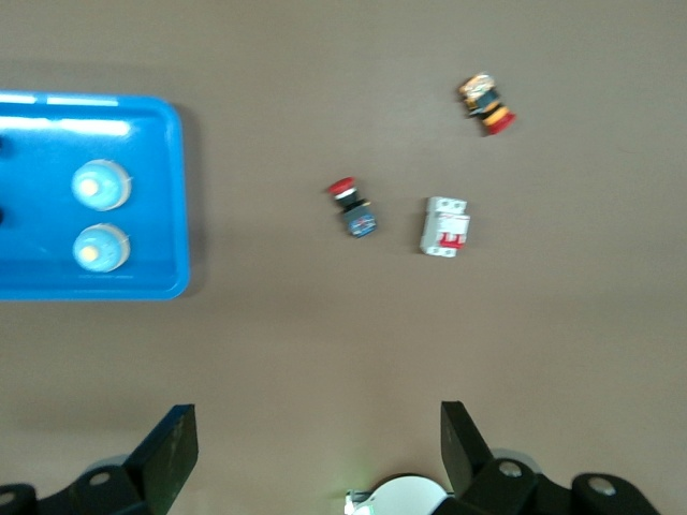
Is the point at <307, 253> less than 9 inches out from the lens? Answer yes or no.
no
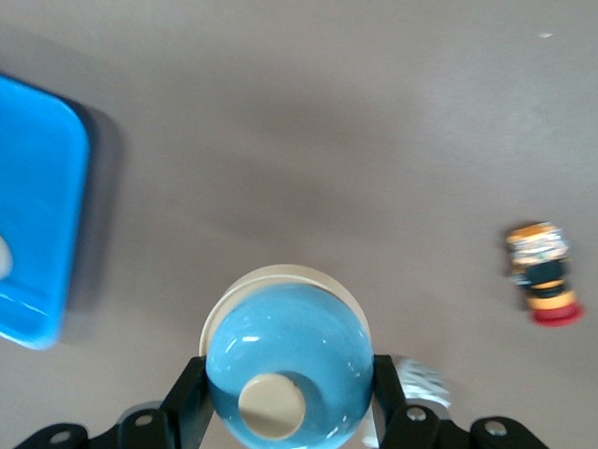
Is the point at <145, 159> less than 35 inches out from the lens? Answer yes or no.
yes
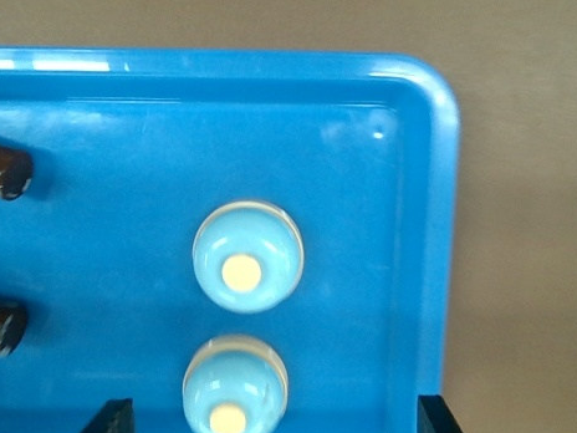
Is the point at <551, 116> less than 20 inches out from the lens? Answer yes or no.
yes
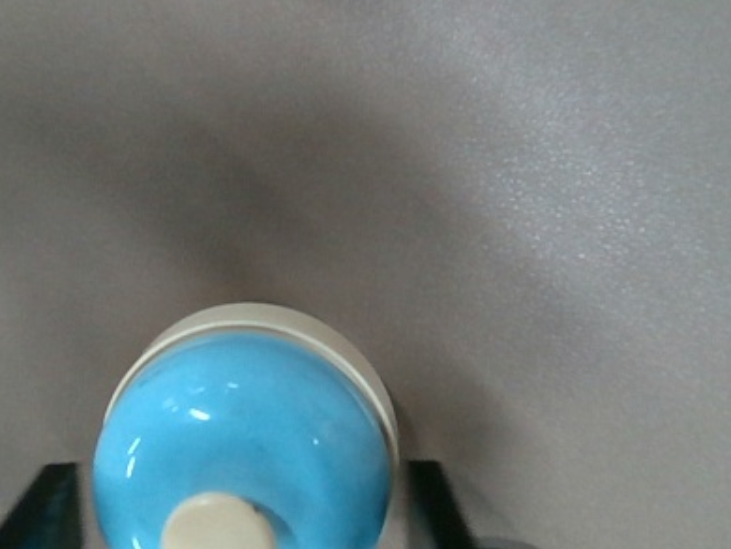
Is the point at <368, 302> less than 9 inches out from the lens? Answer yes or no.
yes
